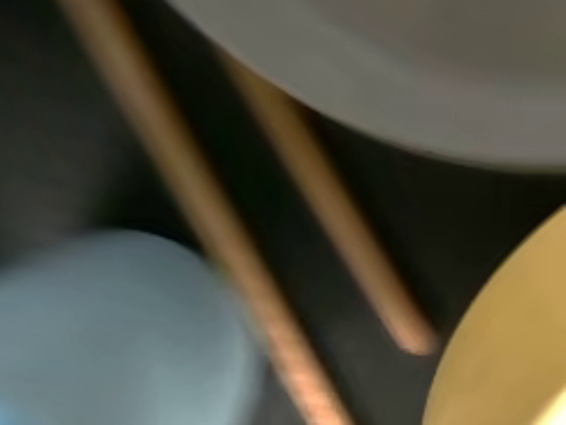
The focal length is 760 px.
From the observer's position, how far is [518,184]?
0.16 meters

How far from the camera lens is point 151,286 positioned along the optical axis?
166 millimetres

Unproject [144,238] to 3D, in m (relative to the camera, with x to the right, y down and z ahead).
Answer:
(-0.031, 0.006, 0.185)

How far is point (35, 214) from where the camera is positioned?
0.20 metres

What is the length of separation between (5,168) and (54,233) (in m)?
0.02

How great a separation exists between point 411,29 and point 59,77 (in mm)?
82

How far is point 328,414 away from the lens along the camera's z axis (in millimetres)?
191

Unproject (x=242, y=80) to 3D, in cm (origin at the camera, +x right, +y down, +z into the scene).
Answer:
(-0.8, -2.8, 17.1)

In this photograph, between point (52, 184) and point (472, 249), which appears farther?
point (52, 184)

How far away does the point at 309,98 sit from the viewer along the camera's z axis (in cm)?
14.7

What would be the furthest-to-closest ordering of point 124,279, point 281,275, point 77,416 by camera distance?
point 281,275 > point 124,279 > point 77,416

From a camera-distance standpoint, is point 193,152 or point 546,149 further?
point 193,152

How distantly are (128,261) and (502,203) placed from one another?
8.3 centimetres

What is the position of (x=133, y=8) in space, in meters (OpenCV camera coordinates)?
(-0.031, -0.043, 0.174)

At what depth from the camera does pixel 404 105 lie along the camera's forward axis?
14.9 centimetres

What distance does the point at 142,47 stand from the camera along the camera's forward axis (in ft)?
0.58

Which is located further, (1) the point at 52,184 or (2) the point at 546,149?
(1) the point at 52,184

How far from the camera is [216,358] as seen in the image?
0.552 ft

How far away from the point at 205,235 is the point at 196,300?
0.064 feet

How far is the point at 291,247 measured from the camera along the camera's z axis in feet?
0.60

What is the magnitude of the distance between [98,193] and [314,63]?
0.07 meters

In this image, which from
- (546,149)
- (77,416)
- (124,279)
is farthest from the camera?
(124,279)
